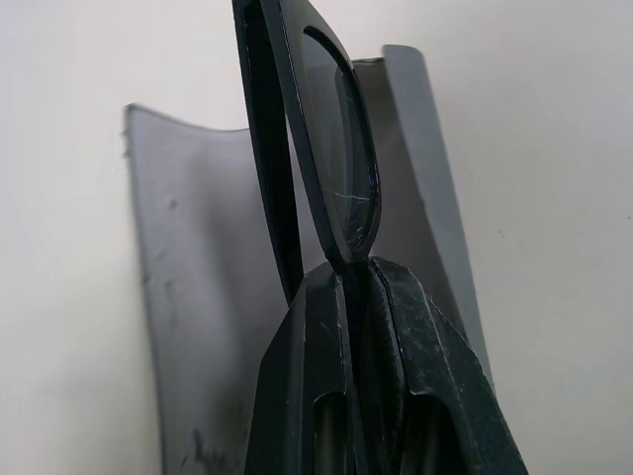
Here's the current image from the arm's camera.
Please tell me the depth of the spot at [371, 220] as seen from the camera. Tell me briefly. Close to 4.6in.
Work out which of the spot at [227, 277] and the spot at [280, 248] is closer to the camera. Answer in a sentence. The spot at [280, 248] is nearer the lens.
What's the distance from my viewpoint to the spot at [309, 30]? Tell me briefly. Looks like 3.6in.
Determine whether the spot at [302, 105] or the spot at [466, 171] is closer to the camera. Tell me briefly. Should be the spot at [302, 105].
What depth would a depth sensor at the camera report for the spot at [136, 367]? Answer in a sentence. It's 6.3in away.
Between the spot at [280, 248] and the spot at [302, 105], what's the distance? Tell me briefly. 1.5in
What's the spatial distance between the spot at [309, 30] and the spot at [227, 277]? Tell me briefly. About 3.8in.
